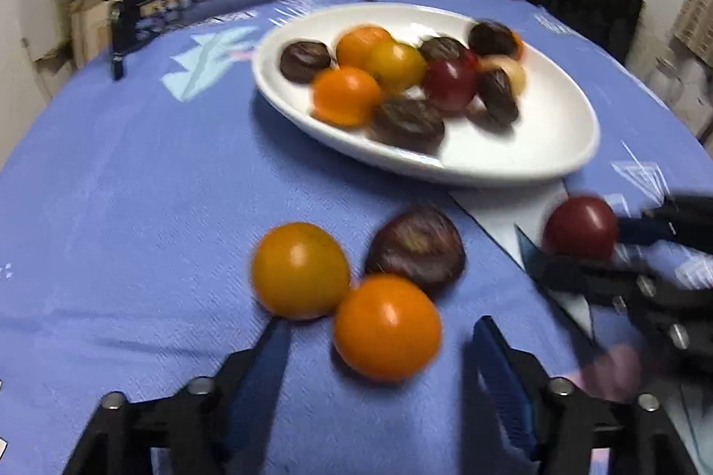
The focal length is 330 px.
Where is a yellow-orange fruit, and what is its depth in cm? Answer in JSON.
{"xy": [301, 269], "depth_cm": 10.2}
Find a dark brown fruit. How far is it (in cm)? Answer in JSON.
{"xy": [416, 249], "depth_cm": 12.5}
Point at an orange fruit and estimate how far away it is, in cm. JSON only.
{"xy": [386, 326], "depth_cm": 9.7}
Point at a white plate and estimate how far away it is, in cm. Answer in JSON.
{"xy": [554, 146], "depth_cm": 19.5}
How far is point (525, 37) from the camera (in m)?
0.36
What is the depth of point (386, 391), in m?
0.11
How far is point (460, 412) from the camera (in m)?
0.11
